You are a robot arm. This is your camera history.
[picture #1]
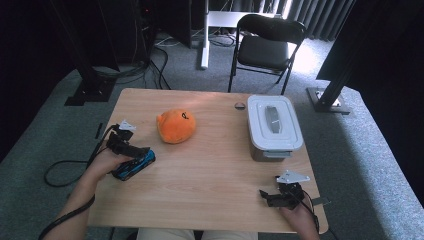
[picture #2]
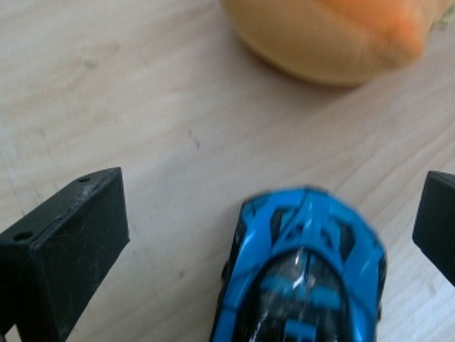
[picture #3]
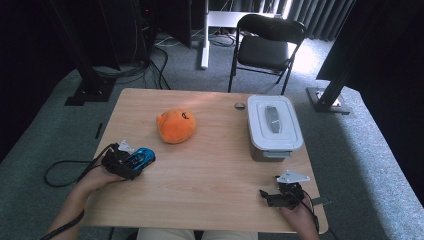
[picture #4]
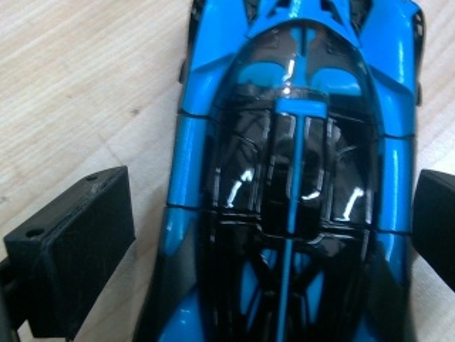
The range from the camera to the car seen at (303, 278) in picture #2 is 12.0 centimeters.
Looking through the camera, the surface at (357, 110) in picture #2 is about 18.0 centimeters away.
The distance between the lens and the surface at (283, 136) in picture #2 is 17.6 centimeters.
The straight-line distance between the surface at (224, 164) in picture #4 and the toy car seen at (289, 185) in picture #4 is 1.6 centimeters.
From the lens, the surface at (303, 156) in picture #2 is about 17.1 centimeters away.
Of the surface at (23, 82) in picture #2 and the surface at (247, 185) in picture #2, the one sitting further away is the surface at (23, 82) in picture #2.
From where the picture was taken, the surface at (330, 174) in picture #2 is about 16.7 centimeters away.
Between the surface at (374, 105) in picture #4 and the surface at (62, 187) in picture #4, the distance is 10.2 centimeters.
